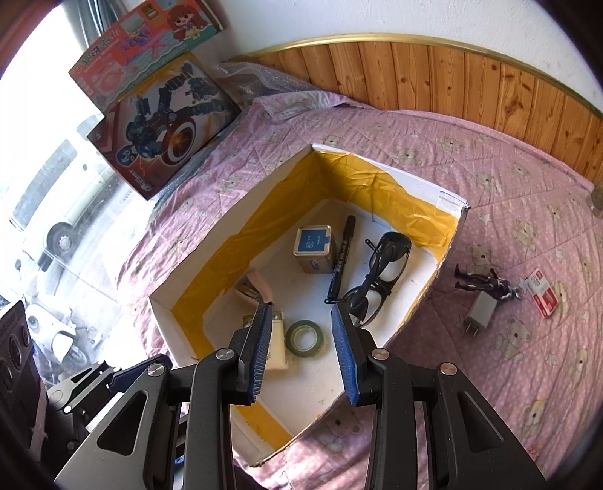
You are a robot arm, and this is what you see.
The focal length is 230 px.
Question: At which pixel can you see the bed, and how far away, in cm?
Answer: <490, 181>, 31.8 cm

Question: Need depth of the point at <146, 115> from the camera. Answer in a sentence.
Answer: Relative to the camera, the point at <146, 115> sits at a depth of 51.1 cm.

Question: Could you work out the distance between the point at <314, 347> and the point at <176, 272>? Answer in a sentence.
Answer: The direct distance between the point at <314, 347> and the point at <176, 272> works out to 18.9 cm.

